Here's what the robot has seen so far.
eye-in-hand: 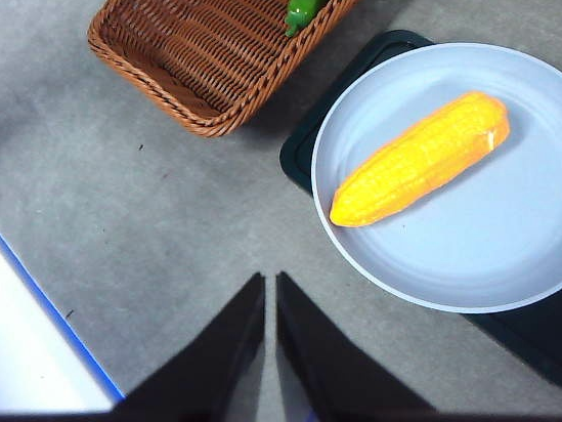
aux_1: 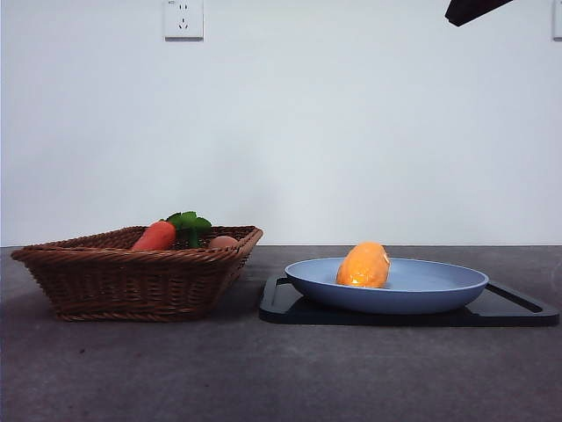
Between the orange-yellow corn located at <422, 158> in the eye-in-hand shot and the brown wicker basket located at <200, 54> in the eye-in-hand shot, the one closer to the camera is the orange-yellow corn.
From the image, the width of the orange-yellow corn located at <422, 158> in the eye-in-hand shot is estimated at 4.3 cm.
